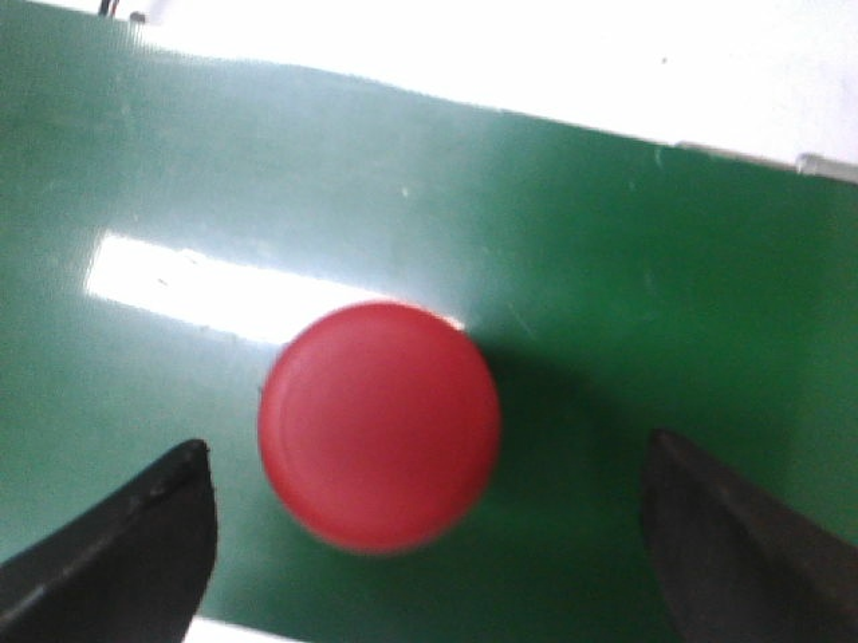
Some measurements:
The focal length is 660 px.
How far away does the red button sit from the point where this was shot?
[a] 237 mm
[b] 111 mm
b
Is the red button more than 20 mm in width?
[a] No
[b] Yes
b
